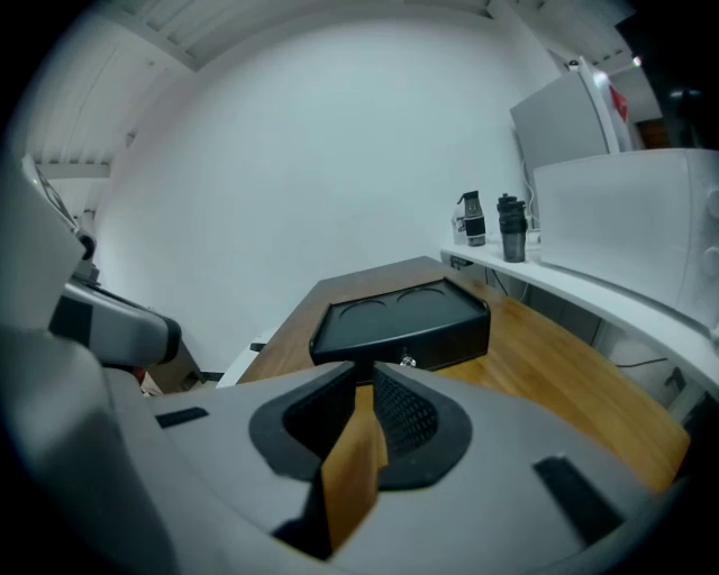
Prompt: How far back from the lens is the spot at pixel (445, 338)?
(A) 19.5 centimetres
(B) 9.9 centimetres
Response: A

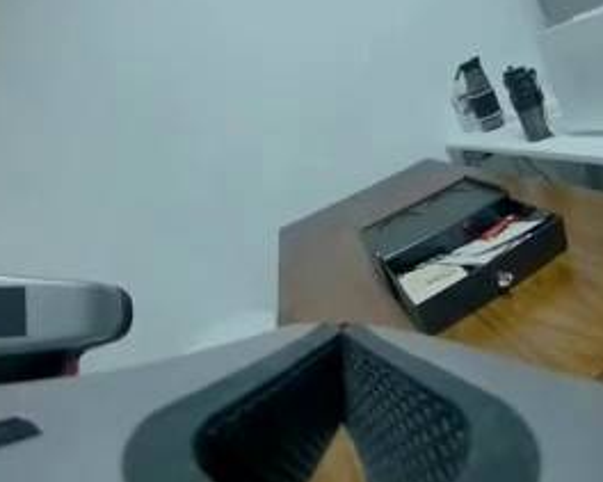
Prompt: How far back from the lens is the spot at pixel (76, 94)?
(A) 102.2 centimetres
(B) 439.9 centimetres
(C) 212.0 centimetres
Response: A

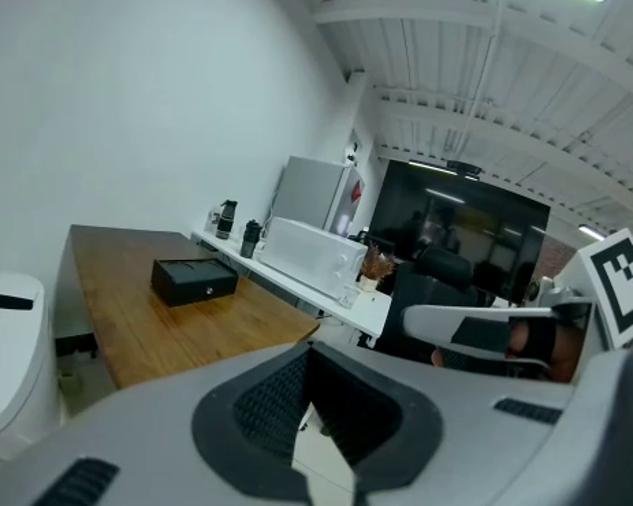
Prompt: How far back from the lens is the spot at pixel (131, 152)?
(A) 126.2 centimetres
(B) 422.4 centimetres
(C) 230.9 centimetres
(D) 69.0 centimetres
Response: D

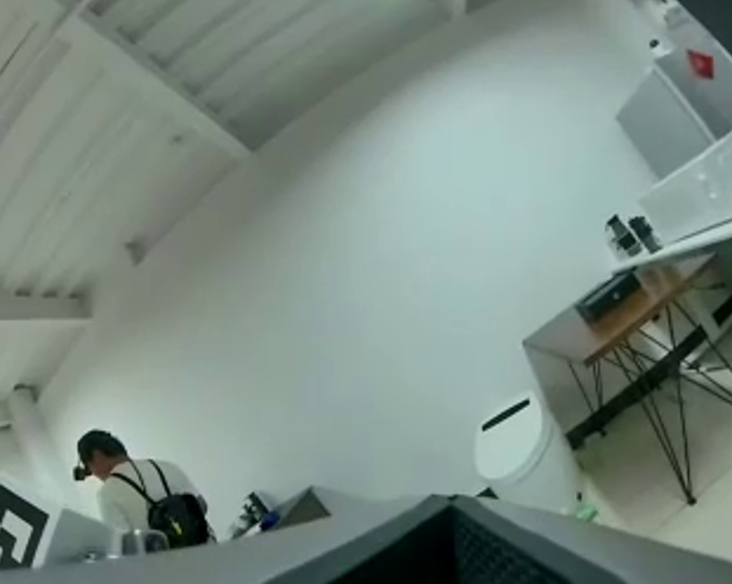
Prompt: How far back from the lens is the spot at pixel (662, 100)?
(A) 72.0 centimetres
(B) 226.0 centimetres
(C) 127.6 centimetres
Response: C

